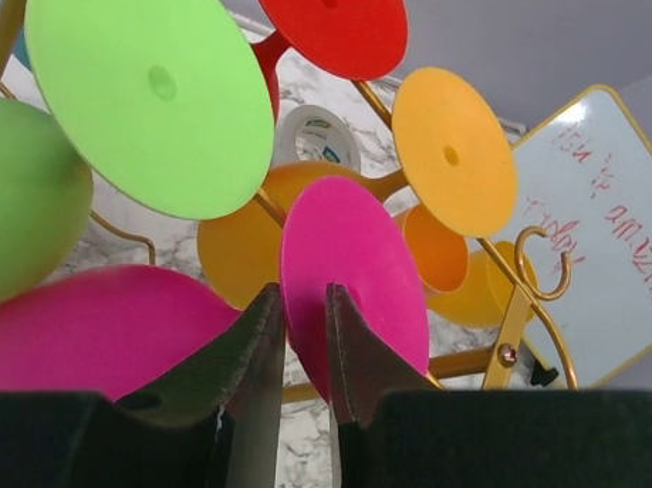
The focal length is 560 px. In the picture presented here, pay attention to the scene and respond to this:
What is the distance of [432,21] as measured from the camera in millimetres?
696

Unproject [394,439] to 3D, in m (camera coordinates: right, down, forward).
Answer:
(0.004, 0.012, 0.034)

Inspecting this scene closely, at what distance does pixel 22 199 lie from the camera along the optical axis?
6.83 inches

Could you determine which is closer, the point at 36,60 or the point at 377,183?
the point at 36,60

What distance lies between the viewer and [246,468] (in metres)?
0.079

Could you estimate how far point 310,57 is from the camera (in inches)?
7.81

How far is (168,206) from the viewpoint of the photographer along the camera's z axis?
132 millimetres

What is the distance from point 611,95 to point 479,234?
1.906ft

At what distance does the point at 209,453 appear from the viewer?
0.058m

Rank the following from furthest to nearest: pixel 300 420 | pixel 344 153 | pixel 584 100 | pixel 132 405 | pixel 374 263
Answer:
pixel 584 100 → pixel 344 153 → pixel 300 420 → pixel 374 263 → pixel 132 405

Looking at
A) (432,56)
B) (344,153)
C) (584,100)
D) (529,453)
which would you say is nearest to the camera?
(529,453)

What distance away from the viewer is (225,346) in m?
0.099

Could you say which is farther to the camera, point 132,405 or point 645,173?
point 645,173

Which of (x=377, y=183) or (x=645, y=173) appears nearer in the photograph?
(x=377, y=183)

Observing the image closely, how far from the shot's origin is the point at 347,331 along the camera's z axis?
107 mm

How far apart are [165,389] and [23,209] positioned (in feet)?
0.405

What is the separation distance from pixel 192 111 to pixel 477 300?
16.98 inches

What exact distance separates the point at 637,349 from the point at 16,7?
819 millimetres

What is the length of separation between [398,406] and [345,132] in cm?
61.5

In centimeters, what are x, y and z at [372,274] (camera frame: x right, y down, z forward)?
(1.5, 0.9, 17.4)

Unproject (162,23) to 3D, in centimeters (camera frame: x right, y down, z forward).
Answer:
(-4.5, -6.1, 15.1)

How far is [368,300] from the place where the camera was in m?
0.169

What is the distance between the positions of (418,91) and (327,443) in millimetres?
423
